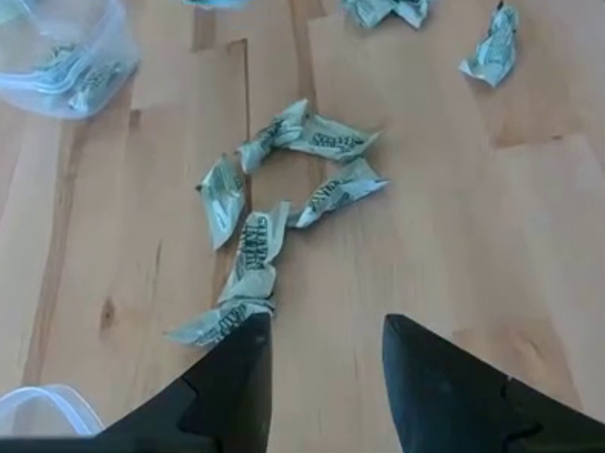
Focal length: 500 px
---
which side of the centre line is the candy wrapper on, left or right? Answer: right
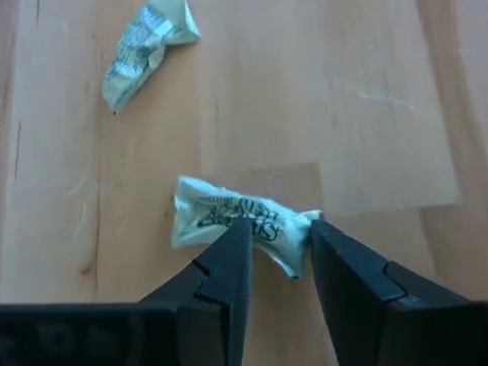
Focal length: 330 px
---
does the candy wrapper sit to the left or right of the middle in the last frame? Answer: left
